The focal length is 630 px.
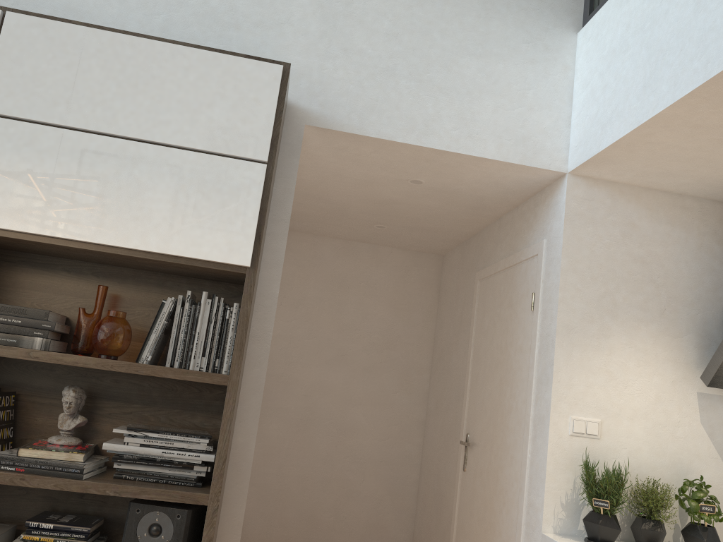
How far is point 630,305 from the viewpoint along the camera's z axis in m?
2.78

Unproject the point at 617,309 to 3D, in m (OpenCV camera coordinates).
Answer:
(1.13, 0.17, 2.77)

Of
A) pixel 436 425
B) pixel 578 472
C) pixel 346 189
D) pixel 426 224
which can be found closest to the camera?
pixel 578 472

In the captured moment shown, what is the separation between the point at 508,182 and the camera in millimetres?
3050

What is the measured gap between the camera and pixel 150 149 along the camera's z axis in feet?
7.26

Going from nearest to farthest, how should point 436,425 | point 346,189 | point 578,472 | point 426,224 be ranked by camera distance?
point 578,472
point 346,189
point 426,224
point 436,425

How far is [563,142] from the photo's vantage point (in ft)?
9.38

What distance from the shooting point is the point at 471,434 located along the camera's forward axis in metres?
3.54

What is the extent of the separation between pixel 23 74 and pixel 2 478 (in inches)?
53.5

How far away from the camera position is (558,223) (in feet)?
9.34

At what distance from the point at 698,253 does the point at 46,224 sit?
2721mm

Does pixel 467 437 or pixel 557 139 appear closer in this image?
pixel 557 139

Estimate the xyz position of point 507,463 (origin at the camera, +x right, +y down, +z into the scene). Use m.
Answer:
(0.70, 0.92, 2.99)

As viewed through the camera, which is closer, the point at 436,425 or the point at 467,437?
the point at 467,437

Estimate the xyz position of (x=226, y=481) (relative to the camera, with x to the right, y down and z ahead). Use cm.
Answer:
(-52, 81, 240)

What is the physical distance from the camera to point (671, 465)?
2.68 m

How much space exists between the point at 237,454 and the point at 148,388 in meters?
0.43

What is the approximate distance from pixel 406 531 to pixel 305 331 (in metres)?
1.58

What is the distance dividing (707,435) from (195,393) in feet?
7.18

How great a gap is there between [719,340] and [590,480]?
93cm

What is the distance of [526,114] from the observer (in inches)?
112

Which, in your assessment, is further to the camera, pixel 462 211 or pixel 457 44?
pixel 462 211

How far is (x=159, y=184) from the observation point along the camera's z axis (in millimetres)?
2199
